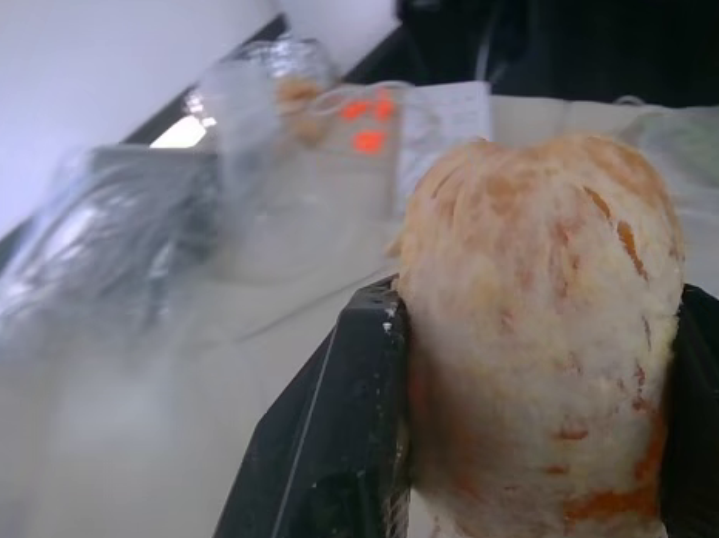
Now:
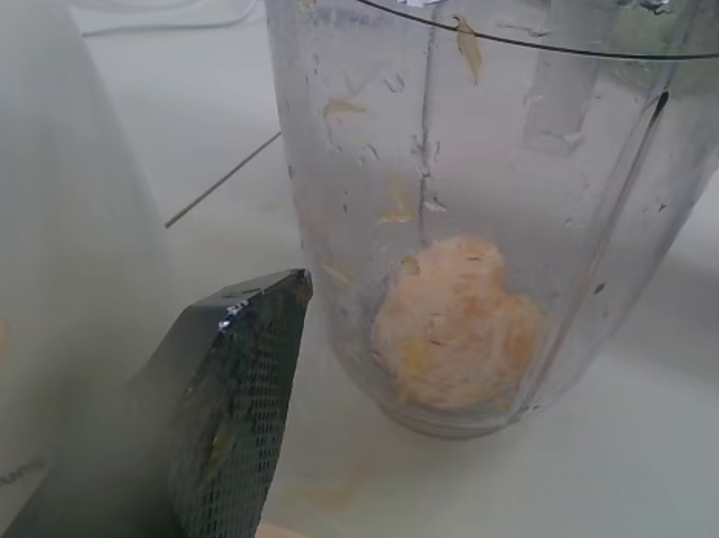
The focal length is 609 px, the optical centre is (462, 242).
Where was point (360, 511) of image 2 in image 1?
out of view
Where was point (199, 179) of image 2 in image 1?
hidden
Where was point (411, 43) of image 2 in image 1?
out of view
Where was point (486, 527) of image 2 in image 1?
out of view
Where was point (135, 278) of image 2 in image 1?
out of view
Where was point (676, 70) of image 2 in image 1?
out of view
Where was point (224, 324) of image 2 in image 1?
on the gripper
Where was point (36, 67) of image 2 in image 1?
out of view
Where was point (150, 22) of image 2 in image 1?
[317, 284]
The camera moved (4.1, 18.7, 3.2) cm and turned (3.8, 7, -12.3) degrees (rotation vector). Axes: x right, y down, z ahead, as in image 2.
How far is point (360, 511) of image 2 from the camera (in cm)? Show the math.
Same point in image 1: out of view, so can't triangulate
Depth ≈ 19.3 cm
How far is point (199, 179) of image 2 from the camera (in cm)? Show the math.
Same point in image 1: hidden, so can't triangulate
Depth ≈ 30.3 cm
